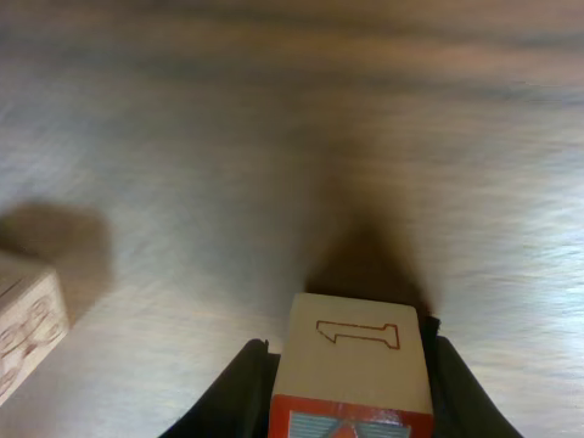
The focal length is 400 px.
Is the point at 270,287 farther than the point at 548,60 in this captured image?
Yes

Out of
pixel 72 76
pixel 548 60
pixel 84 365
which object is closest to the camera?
pixel 548 60

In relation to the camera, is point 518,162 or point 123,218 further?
point 123,218

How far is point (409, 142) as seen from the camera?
0.074 m

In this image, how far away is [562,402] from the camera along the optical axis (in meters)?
0.102

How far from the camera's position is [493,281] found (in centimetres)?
8.6

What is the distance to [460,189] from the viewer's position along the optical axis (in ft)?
0.251

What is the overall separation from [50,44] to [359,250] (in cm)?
7.6

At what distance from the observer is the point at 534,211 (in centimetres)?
7.5

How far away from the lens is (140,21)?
7.4 cm

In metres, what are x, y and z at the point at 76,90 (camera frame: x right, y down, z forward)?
(-0.044, -0.026, 0.085)

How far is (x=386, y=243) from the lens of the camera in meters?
0.087

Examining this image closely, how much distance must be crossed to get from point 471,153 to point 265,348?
58 mm

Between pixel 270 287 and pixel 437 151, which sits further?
pixel 270 287

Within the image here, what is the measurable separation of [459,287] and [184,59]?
7.6cm

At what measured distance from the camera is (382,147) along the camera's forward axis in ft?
0.249

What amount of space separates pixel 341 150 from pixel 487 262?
41 millimetres

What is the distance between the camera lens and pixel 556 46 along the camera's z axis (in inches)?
2.36

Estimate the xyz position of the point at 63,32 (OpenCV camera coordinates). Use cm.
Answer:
(-4.3, -3.6, 7.9)

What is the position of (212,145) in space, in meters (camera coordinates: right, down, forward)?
(-0.016, -0.015, 0.084)

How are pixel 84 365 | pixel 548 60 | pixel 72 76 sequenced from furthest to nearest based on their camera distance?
pixel 84 365
pixel 72 76
pixel 548 60

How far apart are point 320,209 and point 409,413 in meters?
0.043
